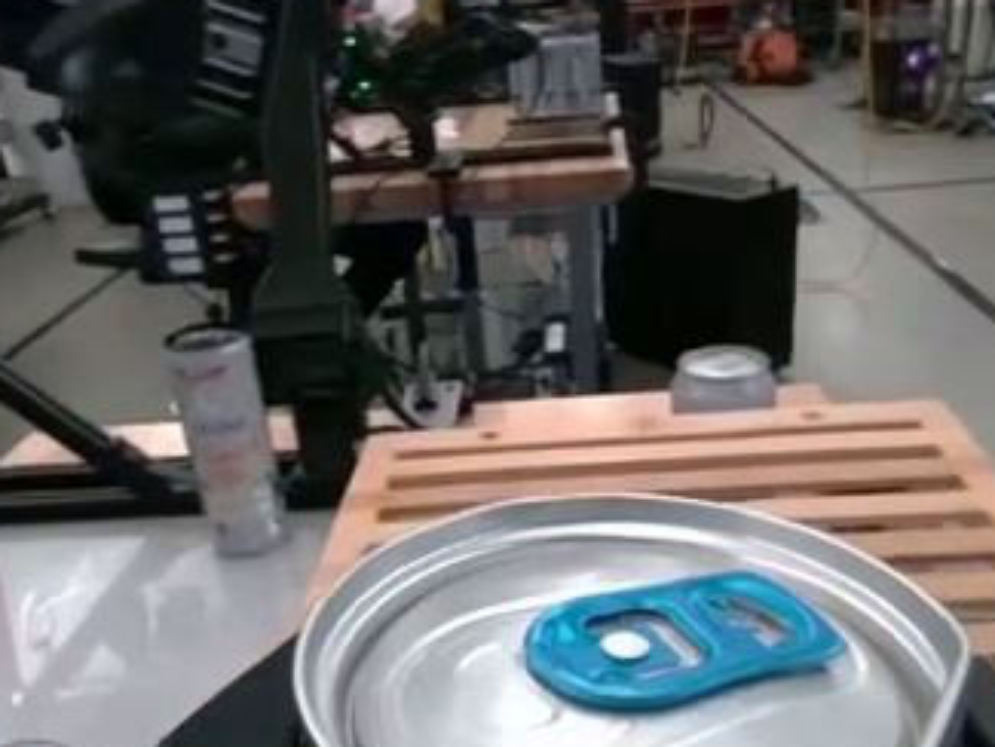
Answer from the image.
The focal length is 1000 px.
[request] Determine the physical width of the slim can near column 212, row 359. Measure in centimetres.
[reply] 5.0 cm
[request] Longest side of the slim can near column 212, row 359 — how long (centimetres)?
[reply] 14.9 cm
